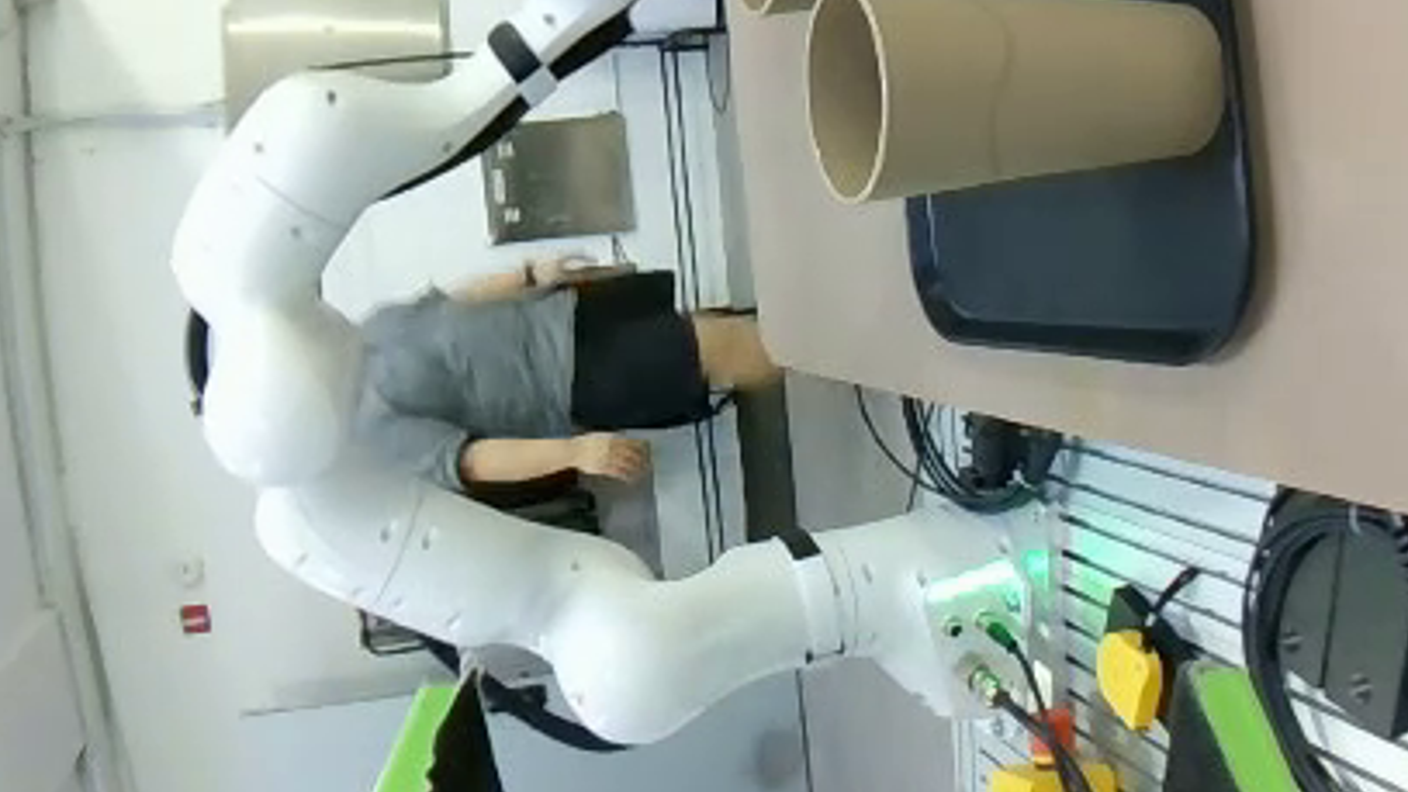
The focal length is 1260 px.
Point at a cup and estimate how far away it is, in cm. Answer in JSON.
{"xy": [942, 88], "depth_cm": 43.6}
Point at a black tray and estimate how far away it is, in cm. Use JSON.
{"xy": [1119, 261], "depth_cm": 58.4}
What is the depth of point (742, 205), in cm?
437.3
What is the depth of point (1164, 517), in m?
0.825
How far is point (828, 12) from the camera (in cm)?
48.3
